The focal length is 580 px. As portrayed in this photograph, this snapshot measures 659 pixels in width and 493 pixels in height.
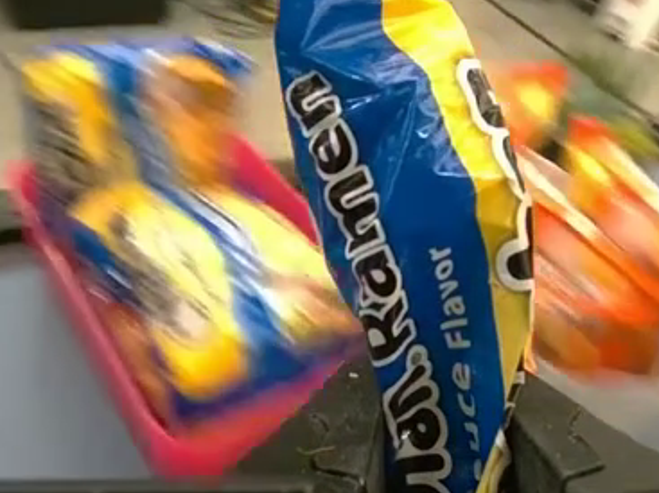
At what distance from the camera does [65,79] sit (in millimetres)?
264

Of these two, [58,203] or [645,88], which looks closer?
[58,203]

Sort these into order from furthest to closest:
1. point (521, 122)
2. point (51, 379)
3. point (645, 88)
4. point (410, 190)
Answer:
point (645, 88)
point (521, 122)
point (51, 379)
point (410, 190)

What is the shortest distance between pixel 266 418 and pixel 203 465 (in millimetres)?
28

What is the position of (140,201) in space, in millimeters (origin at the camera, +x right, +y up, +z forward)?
(-90, 22, 289)

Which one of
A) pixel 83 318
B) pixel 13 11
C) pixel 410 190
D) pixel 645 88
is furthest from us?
pixel 645 88

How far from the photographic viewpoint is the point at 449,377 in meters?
0.065

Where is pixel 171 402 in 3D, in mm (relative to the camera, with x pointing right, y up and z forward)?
(-60, -60, 228)

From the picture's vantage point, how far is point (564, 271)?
26.9 centimetres

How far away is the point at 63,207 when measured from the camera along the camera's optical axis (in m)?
0.293

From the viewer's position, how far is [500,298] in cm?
6.5

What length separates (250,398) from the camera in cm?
23.6

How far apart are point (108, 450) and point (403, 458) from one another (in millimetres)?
236

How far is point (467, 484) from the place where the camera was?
0.066 m

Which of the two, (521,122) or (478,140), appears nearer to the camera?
(478,140)

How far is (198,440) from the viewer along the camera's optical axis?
0.718 feet

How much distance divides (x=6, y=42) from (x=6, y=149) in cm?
64.0

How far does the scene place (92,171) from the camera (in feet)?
0.937

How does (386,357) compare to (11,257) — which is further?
(11,257)

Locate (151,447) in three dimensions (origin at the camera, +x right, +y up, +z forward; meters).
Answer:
(-0.068, -0.077, 0.226)

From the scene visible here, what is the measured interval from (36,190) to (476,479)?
284 millimetres

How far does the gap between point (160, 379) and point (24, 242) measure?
0.540 feet
